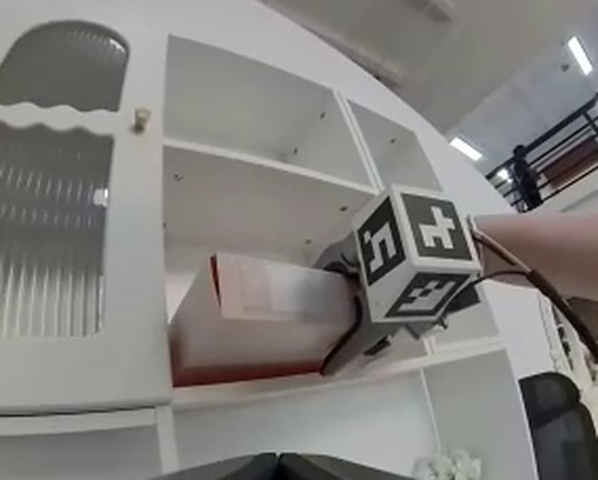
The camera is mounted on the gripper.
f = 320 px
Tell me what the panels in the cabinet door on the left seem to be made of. Ribbed, see-through glass or plastic
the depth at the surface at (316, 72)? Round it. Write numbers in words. one hundred twenty-nine centimetres
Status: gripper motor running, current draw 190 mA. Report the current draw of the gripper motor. The gripper motor is drawing 190 mA.
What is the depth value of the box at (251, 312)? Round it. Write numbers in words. twenty-three centimetres
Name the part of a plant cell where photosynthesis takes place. The chloroplast
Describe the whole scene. A hand-held gripper with a cube of black and white markers is holding a pale pinkish box with red edges on a white shelving unit. To the left is a cabinet door with ribbed panels, and an arm reaches in from the right. Ceiling lights, a dark railing and a dark chair can be seen in the background.
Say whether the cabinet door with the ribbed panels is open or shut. It looks shut
